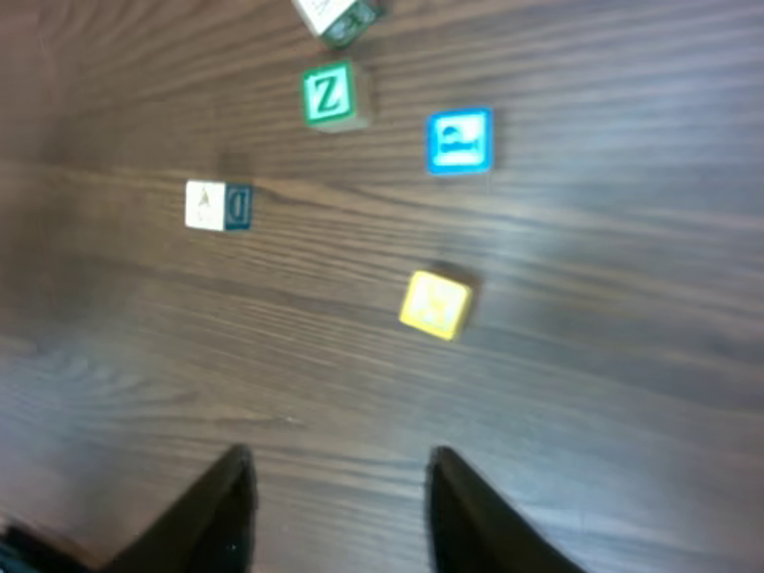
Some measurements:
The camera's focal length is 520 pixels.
> What is the depth value of the pale yellow block? Give it in inches.
10.6 inches
> Give me the width of the pale yellow block, please. Give it in inches.
1.3 inches
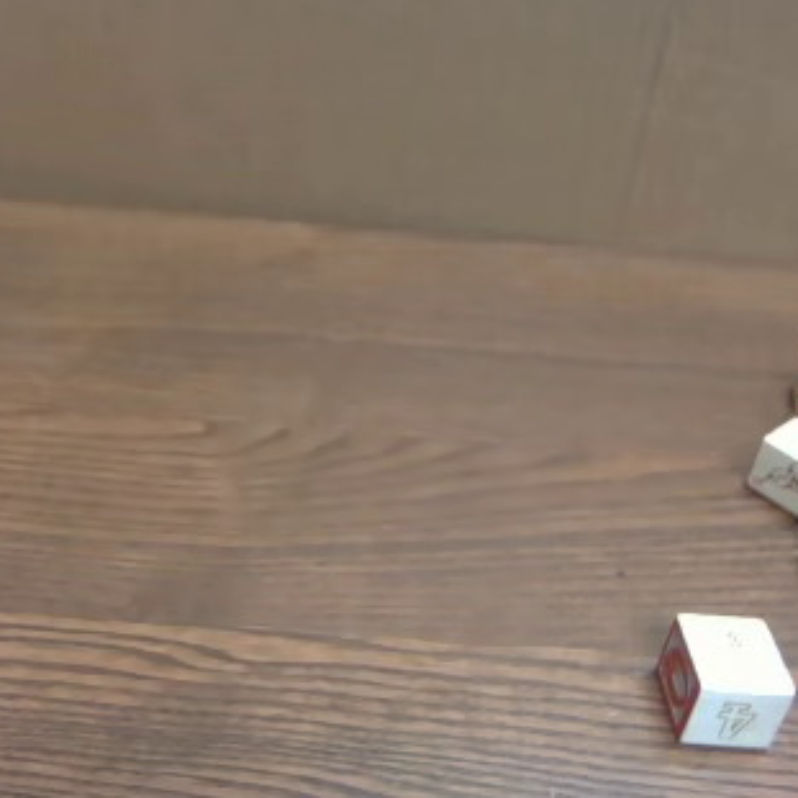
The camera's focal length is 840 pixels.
> What is the depth value of the white block at [722, 670]? Give it in inches.
10.2 inches
> Give me the width of the white block at [722, 670], please. Give it in inches.
1.7 inches
